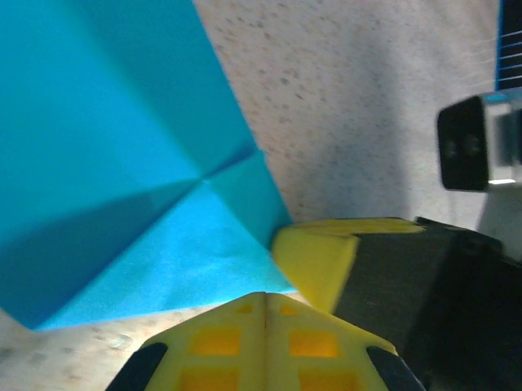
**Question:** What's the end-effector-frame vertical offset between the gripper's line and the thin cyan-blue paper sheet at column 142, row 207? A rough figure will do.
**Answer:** 22 millimetres up

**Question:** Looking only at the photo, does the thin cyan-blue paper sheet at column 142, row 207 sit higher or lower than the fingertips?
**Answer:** higher

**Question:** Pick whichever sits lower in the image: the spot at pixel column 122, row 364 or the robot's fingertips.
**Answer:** the spot at pixel column 122, row 364

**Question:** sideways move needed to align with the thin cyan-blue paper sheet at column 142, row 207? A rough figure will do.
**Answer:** 40 millimetres to the left

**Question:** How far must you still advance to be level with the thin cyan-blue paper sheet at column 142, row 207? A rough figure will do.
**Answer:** 22 millimetres

